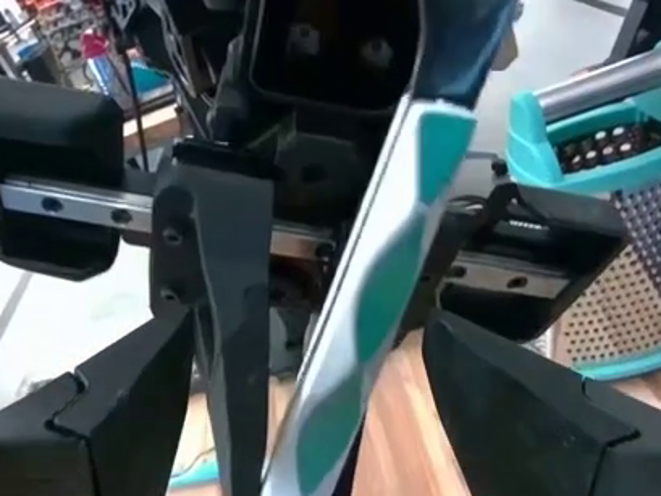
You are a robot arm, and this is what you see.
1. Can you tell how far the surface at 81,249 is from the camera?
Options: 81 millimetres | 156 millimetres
156 millimetres
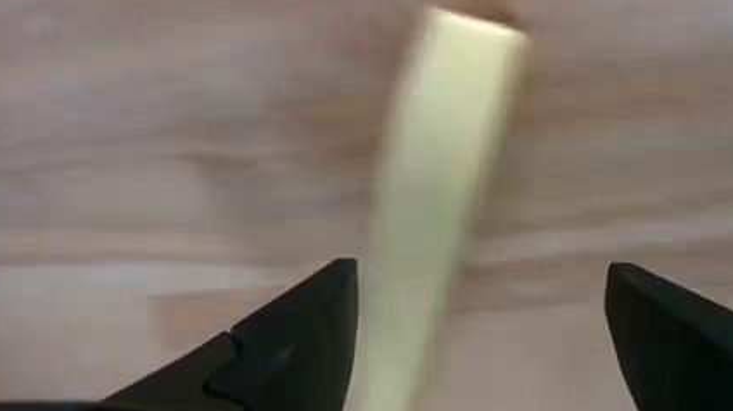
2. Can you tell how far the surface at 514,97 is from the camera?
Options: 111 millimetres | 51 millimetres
111 millimetres
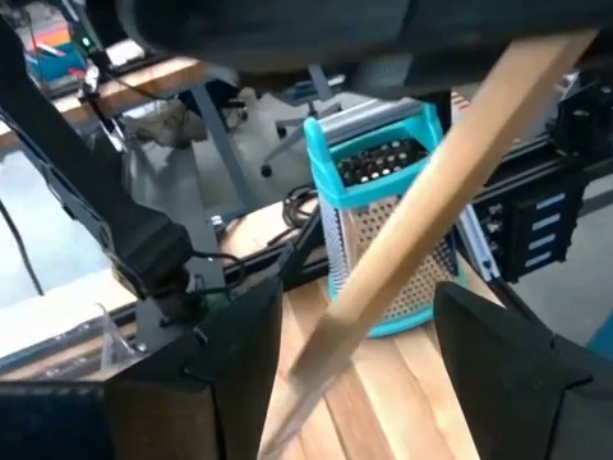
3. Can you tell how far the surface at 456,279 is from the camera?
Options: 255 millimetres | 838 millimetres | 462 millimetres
462 millimetres
